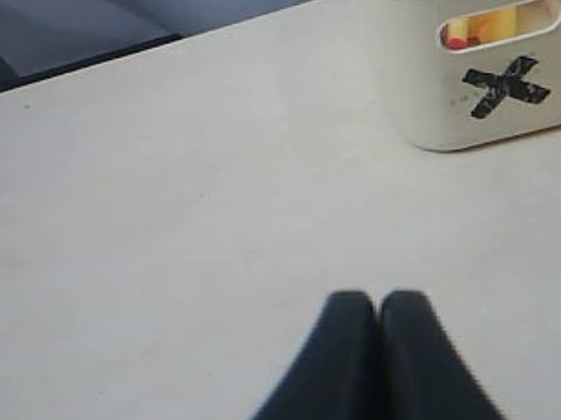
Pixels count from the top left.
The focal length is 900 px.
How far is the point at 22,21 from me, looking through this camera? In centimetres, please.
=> Approx. 109.4 centimetres
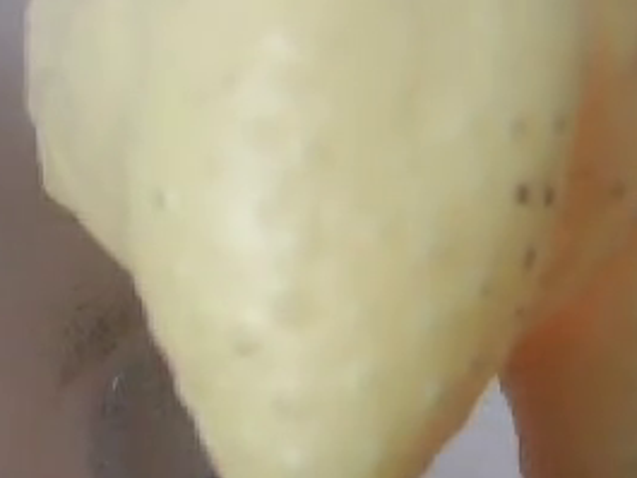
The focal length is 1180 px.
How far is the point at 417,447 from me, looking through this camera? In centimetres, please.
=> Approx. 9.2 centimetres
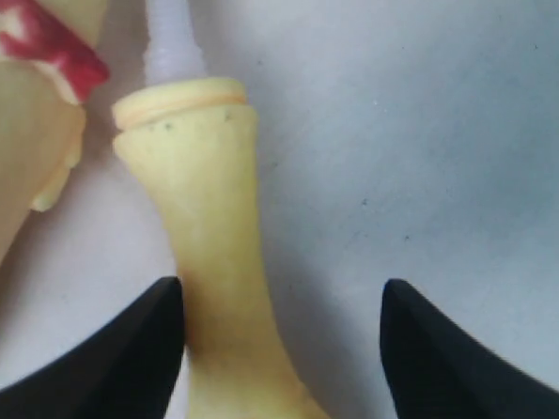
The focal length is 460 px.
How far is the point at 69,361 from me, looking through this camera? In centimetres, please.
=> Approx. 7.9 centimetres
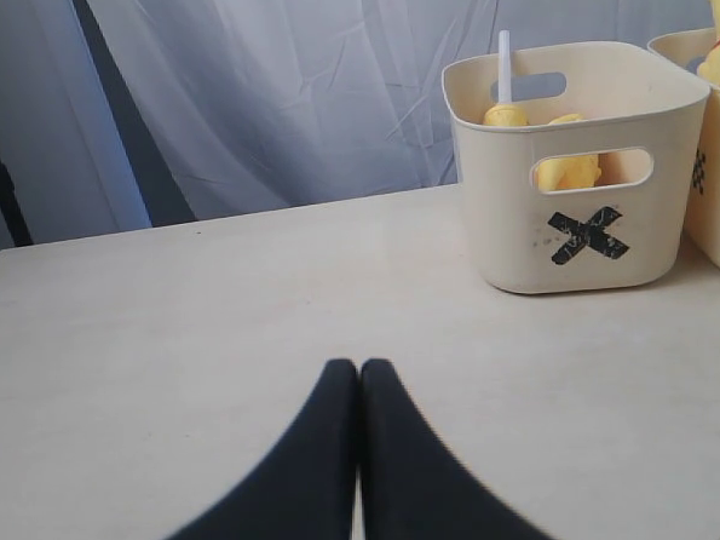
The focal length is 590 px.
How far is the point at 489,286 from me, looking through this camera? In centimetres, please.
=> Approx. 50.4 centimetres
